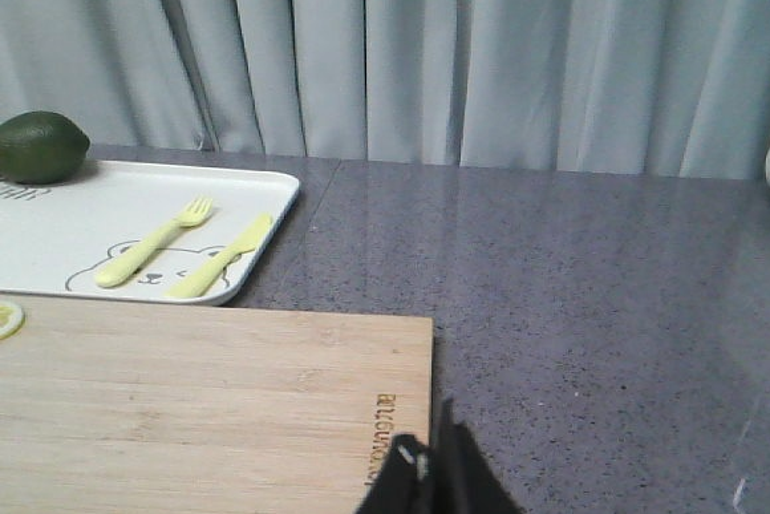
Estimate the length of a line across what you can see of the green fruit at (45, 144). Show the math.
Real span ≈ 6.6 cm
Edge pixels: (45, 112), (45, 183)
Apparent span = 183 − 112 = 71 px
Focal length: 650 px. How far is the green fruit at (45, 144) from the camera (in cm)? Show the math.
Distance from the camera = focal length × real span / apparent span = 650 × 6.6 / 71 = 60.4 cm
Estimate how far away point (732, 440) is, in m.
0.366
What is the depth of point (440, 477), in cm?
9.5
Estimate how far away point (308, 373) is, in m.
0.373
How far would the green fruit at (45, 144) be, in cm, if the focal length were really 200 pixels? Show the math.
Distance from the camera = focal length × real span / apparent span = 200 × 6.6 / 71 = 18.6 cm
